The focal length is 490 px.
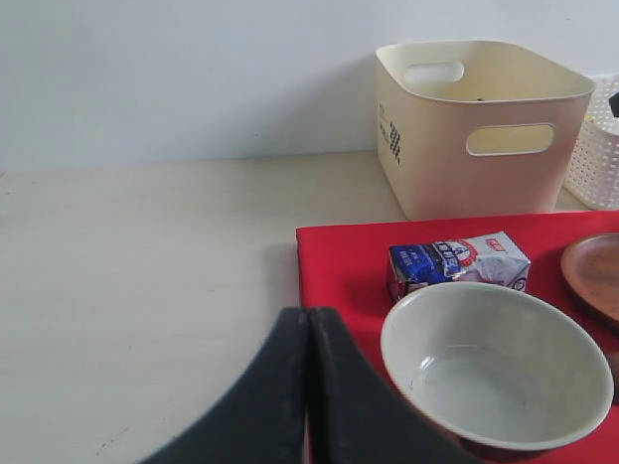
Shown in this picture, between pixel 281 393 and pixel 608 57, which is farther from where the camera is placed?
pixel 608 57

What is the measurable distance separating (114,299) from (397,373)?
0.859ft

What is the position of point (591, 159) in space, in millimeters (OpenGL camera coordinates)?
(284, 73, -496)

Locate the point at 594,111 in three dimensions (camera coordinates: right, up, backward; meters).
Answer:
(0.386, 0.163, -0.664)

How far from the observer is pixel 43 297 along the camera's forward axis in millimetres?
436

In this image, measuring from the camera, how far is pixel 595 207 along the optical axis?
1.679 ft

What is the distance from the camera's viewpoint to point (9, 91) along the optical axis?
23.82 inches

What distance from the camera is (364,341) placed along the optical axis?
0.361 metres

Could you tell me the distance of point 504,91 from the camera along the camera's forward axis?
594mm

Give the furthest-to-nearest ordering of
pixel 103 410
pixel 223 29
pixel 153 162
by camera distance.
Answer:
pixel 153 162 → pixel 223 29 → pixel 103 410

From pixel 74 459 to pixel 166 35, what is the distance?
465 millimetres

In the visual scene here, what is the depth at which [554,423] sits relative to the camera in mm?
277

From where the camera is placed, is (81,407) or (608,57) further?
(608,57)

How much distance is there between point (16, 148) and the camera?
64.7 centimetres

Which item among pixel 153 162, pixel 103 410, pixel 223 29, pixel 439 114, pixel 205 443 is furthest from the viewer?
pixel 153 162

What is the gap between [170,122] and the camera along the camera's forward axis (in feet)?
2.105

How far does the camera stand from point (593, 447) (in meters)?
0.285

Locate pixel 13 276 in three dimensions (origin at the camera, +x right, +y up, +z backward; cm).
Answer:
(-27.7, -4.1, -46.3)

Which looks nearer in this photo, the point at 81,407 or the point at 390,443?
the point at 390,443

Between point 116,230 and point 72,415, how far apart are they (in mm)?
238

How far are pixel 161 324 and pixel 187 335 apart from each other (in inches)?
1.08

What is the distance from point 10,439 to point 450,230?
38.3cm

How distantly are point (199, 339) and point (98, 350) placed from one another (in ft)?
0.246
